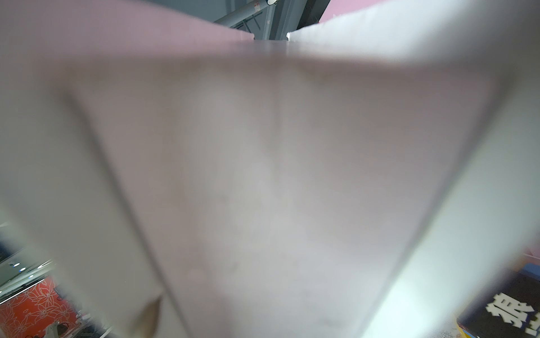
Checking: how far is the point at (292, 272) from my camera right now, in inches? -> The range from the camera to the point at (292, 272) is 2.9 in.
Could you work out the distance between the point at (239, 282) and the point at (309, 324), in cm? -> The distance separating the point at (239, 282) and the point at (309, 324) is roughly 2.9 cm.
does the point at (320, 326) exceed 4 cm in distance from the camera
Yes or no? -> yes
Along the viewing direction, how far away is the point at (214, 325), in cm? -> Looking through the camera, the point at (214, 325) is about 5.9 cm away.
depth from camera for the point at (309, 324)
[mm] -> The camera sees the point at (309, 324) at a depth of 67 mm.
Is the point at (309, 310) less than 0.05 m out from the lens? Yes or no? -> no
